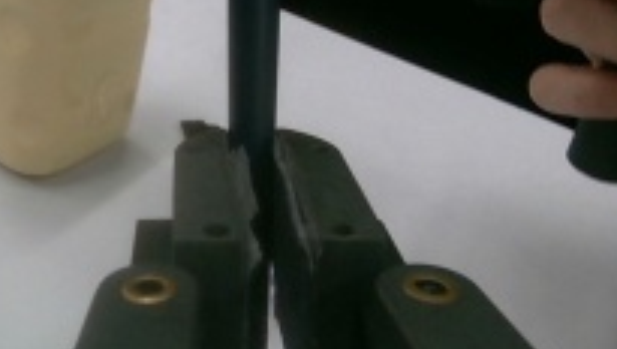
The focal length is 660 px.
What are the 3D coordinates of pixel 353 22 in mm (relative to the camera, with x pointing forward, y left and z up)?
(949, -61, 217)

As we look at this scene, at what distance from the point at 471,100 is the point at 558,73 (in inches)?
12.86

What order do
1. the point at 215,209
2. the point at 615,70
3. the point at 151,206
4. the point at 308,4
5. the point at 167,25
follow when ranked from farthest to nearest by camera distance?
1. the point at 308,4
2. the point at 167,25
3. the point at 151,206
4. the point at 615,70
5. the point at 215,209

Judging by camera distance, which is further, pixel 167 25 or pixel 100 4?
pixel 167 25

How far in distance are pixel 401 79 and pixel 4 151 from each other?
33.7 cm

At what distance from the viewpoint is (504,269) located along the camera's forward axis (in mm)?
370

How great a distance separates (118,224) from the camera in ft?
0.994

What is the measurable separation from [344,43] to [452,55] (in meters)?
0.362

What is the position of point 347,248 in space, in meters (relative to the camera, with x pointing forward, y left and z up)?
(0.070, -0.004, -0.008)

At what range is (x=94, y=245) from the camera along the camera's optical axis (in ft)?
0.943

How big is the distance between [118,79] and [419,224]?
0.184 m

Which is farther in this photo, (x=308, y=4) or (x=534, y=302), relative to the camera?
(x=308, y=4)

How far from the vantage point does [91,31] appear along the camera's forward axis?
27.6 cm

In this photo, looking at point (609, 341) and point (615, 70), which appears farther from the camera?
point (609, 341)

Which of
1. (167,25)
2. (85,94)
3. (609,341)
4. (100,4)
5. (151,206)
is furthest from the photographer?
(167,25)

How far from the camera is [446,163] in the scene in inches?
17.63

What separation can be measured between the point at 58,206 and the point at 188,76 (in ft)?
0.568

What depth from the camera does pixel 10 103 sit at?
0.279 metres

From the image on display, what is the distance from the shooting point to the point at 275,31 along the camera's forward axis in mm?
93

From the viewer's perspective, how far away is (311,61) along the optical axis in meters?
0.525

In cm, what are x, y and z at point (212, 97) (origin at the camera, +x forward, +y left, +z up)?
(43.1, 6.5, 5.1)

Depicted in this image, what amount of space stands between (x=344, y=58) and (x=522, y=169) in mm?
166

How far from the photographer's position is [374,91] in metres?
0.511
